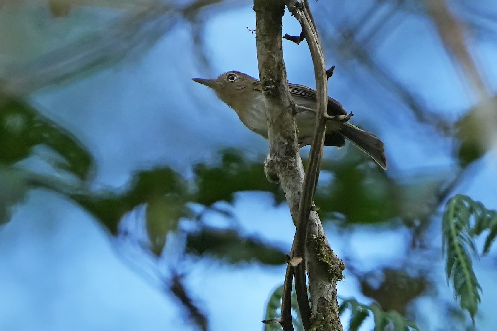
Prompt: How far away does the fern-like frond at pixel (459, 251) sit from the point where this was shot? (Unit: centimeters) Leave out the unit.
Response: 42.8

